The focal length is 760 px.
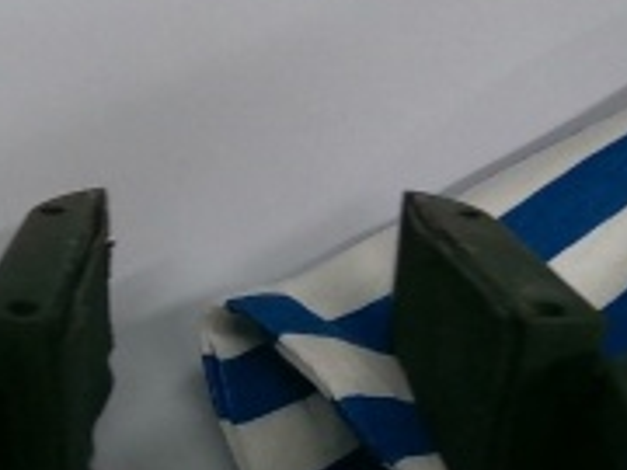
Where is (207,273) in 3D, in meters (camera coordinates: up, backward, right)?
(-0.006, -0.115, -0.017)

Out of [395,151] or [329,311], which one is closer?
[329,311]

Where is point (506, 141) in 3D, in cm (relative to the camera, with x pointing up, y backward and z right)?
(1.6, -13.7, 3.3)

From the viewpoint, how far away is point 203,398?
106 mm

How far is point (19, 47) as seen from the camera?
0.405 ft

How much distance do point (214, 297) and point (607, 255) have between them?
5.4 cm

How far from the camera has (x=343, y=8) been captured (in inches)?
5.60

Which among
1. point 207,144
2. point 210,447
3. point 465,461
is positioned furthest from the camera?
point 207,144

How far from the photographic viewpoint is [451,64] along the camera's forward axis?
0.142 m

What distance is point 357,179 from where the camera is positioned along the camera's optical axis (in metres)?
0.127

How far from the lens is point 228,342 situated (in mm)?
109

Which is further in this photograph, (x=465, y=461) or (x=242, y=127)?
(x=242, y=127)

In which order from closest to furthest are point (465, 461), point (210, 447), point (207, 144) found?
point (465, 461), point (210, 447), point (207, 144)

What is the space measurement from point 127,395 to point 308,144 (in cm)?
5.1

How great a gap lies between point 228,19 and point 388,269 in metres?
0.055

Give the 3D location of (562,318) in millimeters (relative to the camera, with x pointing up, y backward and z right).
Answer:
(-8, -75, 23)

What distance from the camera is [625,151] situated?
0.393 feet

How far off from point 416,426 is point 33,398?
1.82 inches

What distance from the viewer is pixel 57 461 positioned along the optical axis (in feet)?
0.234

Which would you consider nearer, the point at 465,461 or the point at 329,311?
the point at 465,461

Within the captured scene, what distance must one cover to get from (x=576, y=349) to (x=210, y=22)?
0.288ft

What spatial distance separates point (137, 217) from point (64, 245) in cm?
3.4

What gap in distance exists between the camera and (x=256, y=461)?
104 millimetres
